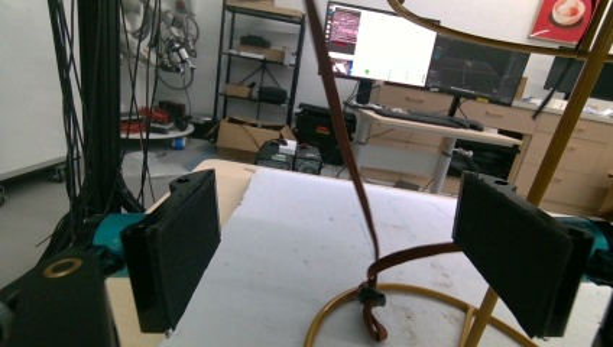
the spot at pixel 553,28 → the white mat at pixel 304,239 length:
3.6 metres
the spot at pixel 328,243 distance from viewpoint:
0.3 metres
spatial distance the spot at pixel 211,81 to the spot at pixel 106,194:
2.4 metres
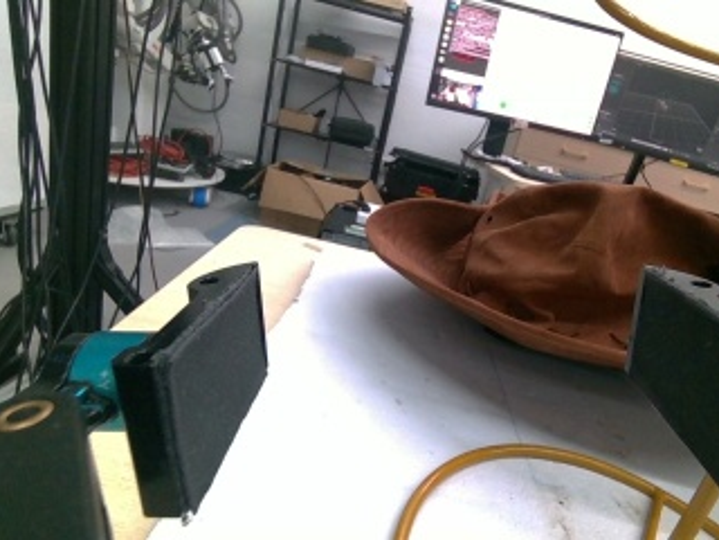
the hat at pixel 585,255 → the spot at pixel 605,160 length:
2.5 metres
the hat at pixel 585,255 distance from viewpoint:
0.3 metres
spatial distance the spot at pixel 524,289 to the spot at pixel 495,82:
1.5 metres
